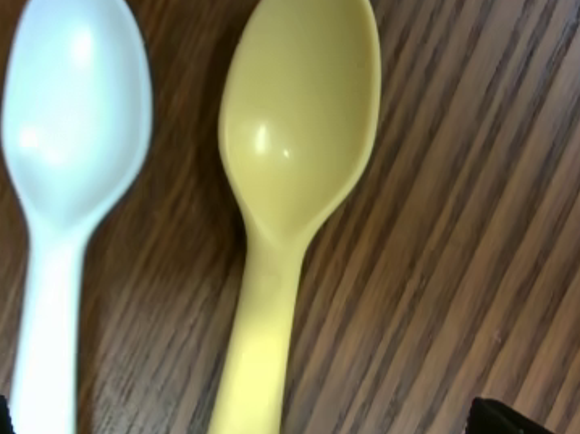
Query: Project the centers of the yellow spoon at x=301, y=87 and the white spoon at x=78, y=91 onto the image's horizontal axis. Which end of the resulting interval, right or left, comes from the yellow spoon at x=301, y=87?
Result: right
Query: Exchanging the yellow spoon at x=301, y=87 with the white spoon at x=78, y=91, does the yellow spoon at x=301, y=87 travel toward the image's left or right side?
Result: left
